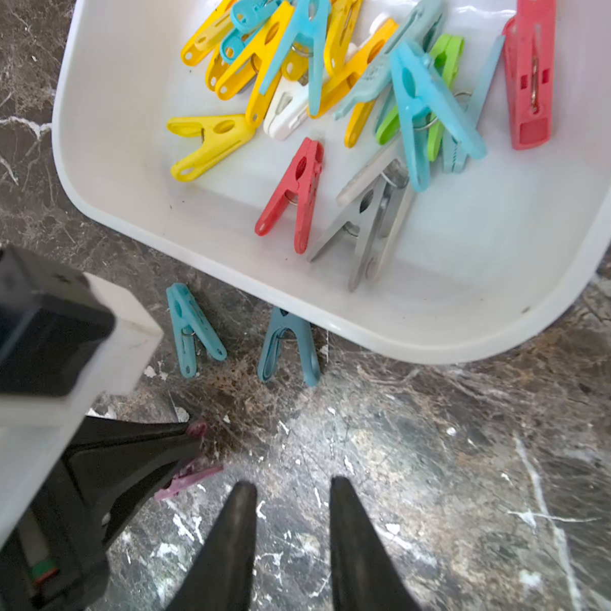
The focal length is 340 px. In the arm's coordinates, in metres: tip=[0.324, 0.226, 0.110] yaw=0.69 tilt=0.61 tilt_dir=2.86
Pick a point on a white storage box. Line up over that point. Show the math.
White storage box: at (99, 158)
Spot straight below the gripper: (359, 408)
Error right in the image ≈ -0.139 m
Error up in the image ≈ 0.130 m
Image right, in the arm's axes = (cos(yaw), sin(yaw)) = (cos(0.69), sin(0.69)) = (0.771, 0.637)
Image up, in the arm's axes = (-sin(yaw), cos(yaw)) = (-0.637, 0.771)
Move = error right × image right + error up × image up = -0.139 × (0.771, 0.637) + 0.130 × (-0.637, 0.771) = (-0.190, 0.012) m
New position = tip + move = (0.324, 0.226) + (-0.190, 0.012) = (0.134, 0.238) m
Distance to move = √((-0.190)² + 0.012²) = 0.190 m
Lined up before the move (within 0.02 m)? 0.190 ≥ 0.02, so no
